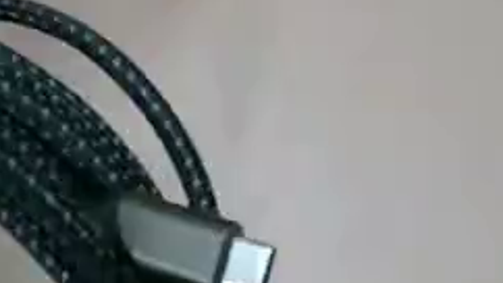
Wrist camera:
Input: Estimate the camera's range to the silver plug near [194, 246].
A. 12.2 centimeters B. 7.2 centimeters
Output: A.
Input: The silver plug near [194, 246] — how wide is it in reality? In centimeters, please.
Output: 1.0 centimeters
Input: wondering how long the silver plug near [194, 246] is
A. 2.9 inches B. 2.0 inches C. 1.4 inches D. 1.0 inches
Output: D.
